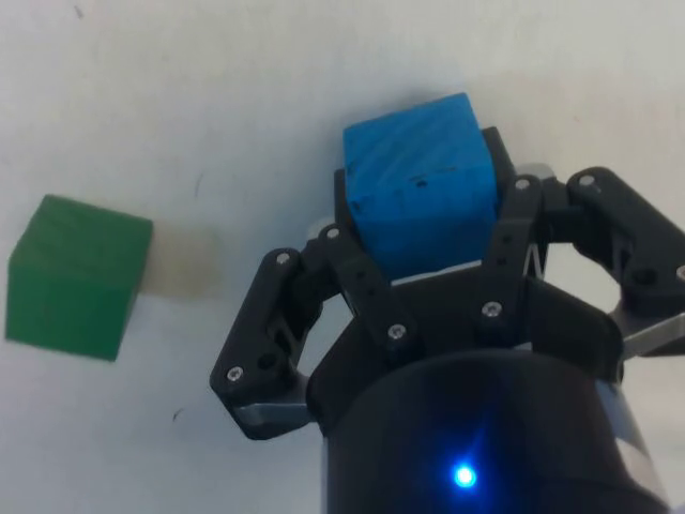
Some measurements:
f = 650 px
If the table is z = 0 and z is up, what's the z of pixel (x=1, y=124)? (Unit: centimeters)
0.0 cm
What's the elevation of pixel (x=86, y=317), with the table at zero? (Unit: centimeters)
5.0 cm
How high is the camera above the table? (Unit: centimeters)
25.8 cm
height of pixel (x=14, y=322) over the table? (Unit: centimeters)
5.0 cm
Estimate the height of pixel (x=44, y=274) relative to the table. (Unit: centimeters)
5.0 cm
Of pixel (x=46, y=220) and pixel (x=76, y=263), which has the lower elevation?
pixel (x=46, y=220)
